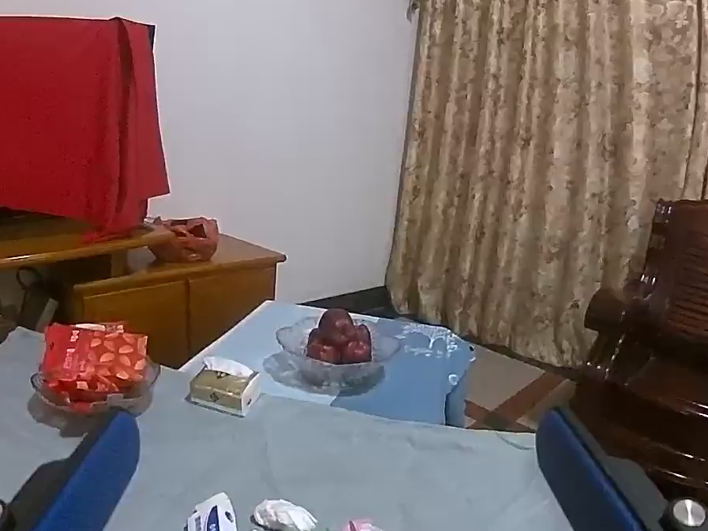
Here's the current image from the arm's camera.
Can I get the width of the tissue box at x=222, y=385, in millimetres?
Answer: 130
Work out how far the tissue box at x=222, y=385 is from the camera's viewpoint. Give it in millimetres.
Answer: 880
